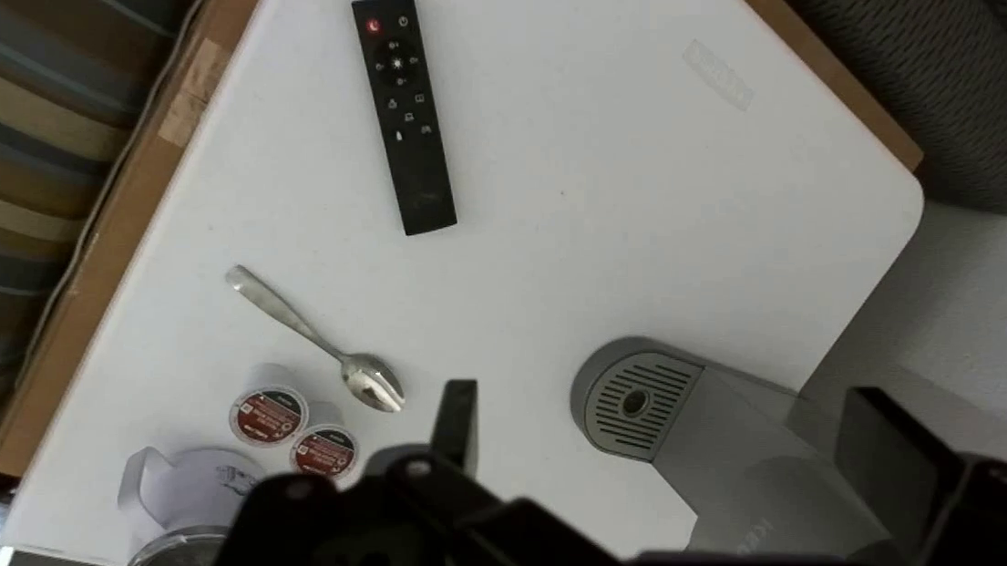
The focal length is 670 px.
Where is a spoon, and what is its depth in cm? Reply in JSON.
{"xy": [367, 375], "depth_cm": 49.1}
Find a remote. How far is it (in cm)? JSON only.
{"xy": [411, 165], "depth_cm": 44.7}
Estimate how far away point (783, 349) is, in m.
0.676
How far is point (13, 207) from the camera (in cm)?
42.4
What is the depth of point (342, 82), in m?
0.423
